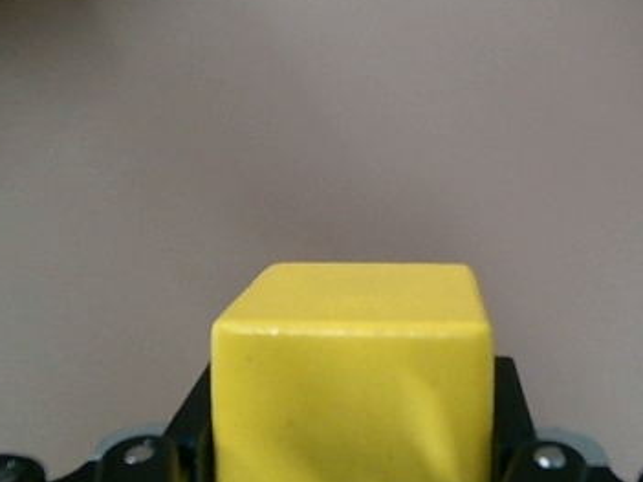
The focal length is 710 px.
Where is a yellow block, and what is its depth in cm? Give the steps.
Pixel: (350, 371)
Edges: (215, 418), (491, 418)
Apparent size = 491 - 215 = 276 px
True size ≈ 5.0 cm
Depth = focal length * true size / apparent size = 710 * 5.0 / 276 = 12.9 cm
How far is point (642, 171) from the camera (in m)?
0.51
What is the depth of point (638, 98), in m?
0.51
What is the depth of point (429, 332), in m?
0.13
